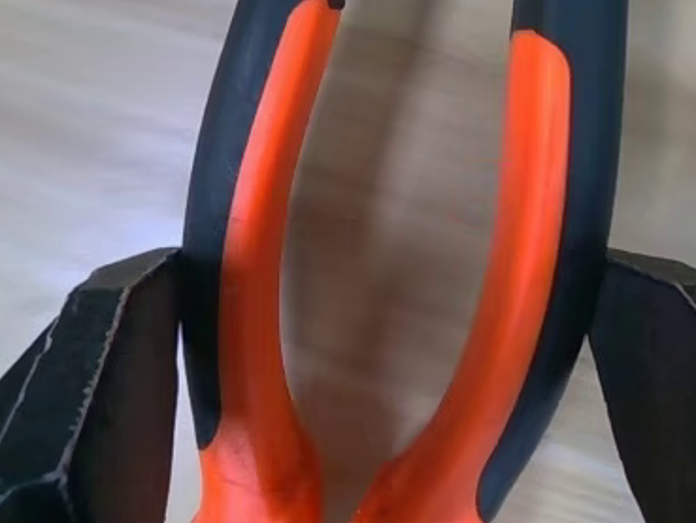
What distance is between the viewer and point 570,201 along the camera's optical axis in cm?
8.8

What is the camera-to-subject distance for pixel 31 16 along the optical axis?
0.13 m

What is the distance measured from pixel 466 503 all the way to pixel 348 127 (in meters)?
0.06

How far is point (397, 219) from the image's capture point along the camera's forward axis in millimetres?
120

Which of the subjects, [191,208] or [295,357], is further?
[295,357]

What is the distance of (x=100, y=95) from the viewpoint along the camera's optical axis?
12.5 cm

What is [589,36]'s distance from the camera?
3.40 inches

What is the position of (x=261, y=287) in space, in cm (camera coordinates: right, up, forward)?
(-1.1, -0.3, 9.5)

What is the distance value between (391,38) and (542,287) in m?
0.05

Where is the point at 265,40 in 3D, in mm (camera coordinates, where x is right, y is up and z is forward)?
(-10, 27, 90)

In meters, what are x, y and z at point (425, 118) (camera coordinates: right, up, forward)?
(0.012, 0.023, 0.118)

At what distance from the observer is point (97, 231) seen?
127 millimetres

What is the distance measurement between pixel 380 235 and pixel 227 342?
35 mm

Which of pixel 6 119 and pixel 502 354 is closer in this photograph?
pixel 502 354

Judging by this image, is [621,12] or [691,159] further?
[691,159]

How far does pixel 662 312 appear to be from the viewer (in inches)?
3.23

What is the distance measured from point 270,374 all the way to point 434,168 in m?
0.04

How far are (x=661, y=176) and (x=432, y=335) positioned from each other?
1.67 inches

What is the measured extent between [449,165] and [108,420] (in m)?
0.07

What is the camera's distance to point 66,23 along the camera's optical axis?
125 millimetres

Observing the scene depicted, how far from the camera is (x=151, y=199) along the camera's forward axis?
4.91 inches
